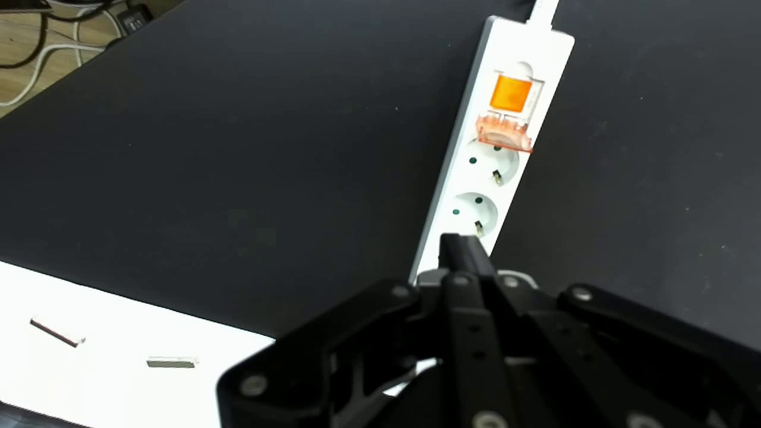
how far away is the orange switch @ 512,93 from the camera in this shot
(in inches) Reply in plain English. From the viewpoint of this photo, the orange switch @ 512,93 is 10.8 inches away.
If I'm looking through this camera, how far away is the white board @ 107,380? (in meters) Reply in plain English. The white board @ 107,380 is at a depth of 0.472 meters.
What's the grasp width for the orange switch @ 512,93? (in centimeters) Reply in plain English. The span of the orange switch @ 512,93 from edge to edge is 2.2 centimeters.
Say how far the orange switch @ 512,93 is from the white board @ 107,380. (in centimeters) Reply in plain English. Between the orange switch @ 512,93 and the white board @ 107,380, the distance is 49.8 centimeters.
